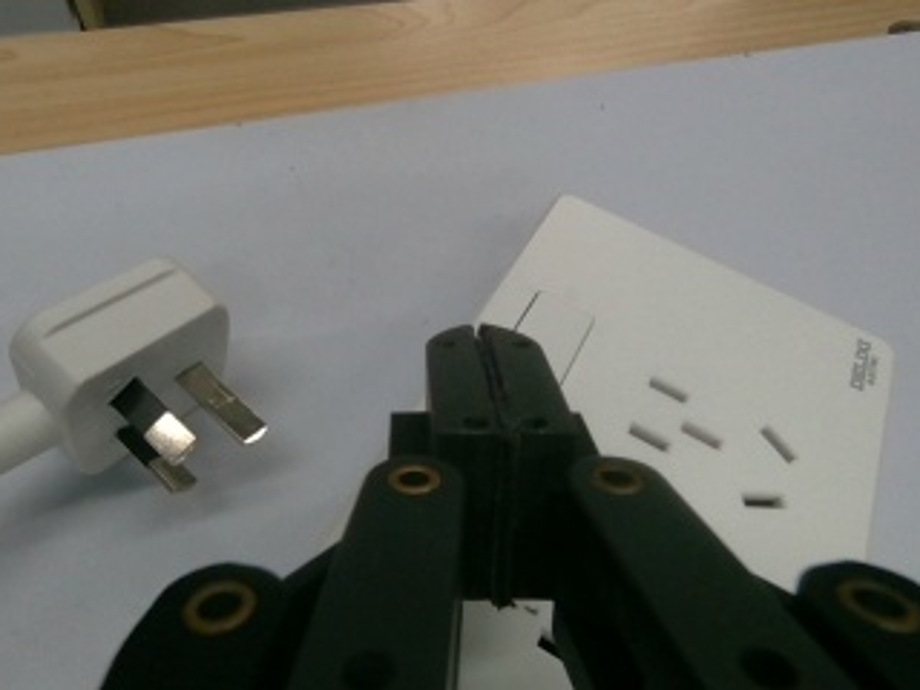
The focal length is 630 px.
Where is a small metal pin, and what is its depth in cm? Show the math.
Position in the image: (205, 386)
Opposite edges: (187, 371), (261, 439)
Size in the image = √((261 - 187)² + (439 - 371)²) = 100 px
True size ≈ 2.1 cm
Depth = focal length × true size / size in the image = 630 × 2.1 / 100 = 13.2 cm
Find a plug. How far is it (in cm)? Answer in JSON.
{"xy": [116, 355], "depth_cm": 10.7}
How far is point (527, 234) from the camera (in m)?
0.182
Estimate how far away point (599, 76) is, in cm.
22.9
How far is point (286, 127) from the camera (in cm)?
19.8
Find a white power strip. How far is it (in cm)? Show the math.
Position in the image: (725, 386)
Opposite edges: (494, 294), (872, 483)
Size in the image = √((872 - 494)² + (483 - 294)²) = 423 px
True size ≈ 8.3 cm
Depth = focal length × true size / size in the image = 630 × 8.3 / 423 = 12.4 cm
